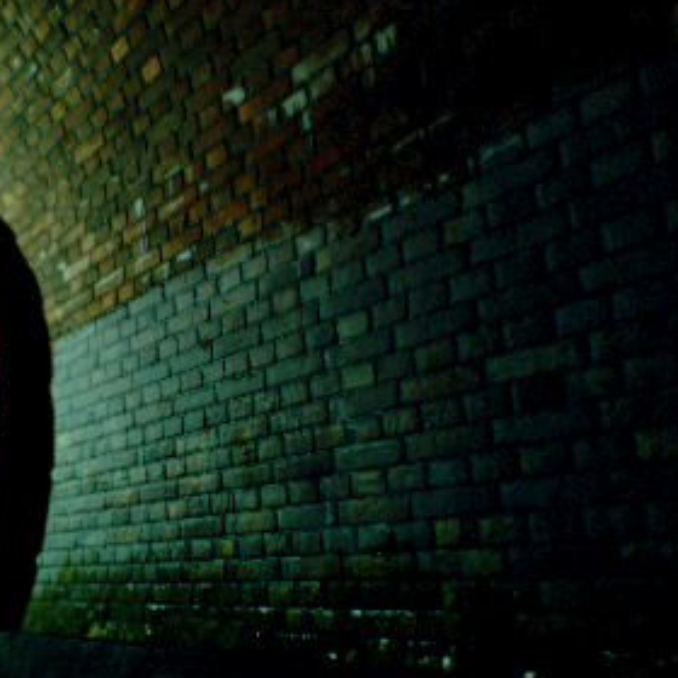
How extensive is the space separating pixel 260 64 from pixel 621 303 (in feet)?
5.86

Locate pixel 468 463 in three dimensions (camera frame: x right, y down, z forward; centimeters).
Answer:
(38, 39, 242)

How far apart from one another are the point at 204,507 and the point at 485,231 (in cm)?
161

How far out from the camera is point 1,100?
441 cm

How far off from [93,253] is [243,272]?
124cm

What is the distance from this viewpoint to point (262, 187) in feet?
10.5

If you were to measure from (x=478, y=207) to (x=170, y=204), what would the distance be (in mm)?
1628

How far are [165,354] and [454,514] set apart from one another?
1.66 meters

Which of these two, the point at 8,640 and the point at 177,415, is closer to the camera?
the point at 177,415

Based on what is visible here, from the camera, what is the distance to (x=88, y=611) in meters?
3.74

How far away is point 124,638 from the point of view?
3498 mm

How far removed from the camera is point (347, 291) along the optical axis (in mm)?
2834

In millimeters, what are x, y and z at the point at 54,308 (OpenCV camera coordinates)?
(-1647, -171, 4301)

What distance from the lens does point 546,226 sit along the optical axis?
7.77 ft

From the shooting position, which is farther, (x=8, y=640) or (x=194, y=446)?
(x=8, y=640)

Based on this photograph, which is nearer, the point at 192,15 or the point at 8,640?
the point at 192,15

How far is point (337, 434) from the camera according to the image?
2778mm

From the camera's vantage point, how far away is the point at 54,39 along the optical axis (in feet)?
13.1

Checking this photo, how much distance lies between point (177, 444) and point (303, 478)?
80 cm

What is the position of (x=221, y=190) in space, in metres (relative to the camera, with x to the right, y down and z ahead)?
(-0.52, -0.63, 3.36)

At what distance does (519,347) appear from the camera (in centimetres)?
237
